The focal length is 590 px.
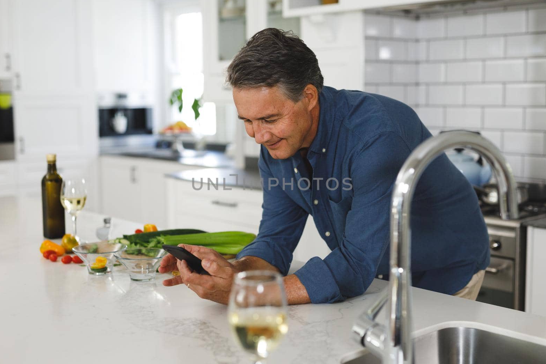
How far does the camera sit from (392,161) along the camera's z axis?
1.49 m

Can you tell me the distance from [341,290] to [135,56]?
4.73 metres

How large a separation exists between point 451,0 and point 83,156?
12.5 ft

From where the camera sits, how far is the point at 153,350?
1.17 meters

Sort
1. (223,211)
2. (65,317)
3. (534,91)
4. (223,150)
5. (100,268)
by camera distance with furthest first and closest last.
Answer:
1. (223,150)
2. (223,211)
3. (534,91)
4. (100,268)
5. (65,317)

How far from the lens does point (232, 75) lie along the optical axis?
1.52 m

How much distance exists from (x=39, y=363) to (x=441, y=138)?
0.84 metres

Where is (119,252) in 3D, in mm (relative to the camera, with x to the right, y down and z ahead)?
(-440, 202, 1697)

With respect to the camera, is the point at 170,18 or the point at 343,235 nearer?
the point at 343,235

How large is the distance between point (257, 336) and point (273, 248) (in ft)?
3.01

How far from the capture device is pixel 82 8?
5.23m

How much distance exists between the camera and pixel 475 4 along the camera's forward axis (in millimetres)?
2922

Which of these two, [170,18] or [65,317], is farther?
[170,18]

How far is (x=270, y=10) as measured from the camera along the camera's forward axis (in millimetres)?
3549

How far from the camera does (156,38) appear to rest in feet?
19.6

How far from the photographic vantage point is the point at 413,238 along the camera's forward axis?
71.2 inches

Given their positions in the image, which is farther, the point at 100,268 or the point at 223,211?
the point at 223,211

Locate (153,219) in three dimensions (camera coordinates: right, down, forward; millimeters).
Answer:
(-1024, 323, 5063)

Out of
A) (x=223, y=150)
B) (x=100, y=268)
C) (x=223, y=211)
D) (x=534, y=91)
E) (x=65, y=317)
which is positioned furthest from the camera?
(x=223, y=150)

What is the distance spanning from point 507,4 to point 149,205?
3256 mm

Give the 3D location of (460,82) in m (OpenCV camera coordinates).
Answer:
(1.00, -0.53, 3.16)

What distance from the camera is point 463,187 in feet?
6.14

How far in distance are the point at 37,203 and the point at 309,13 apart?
1717 millimetres
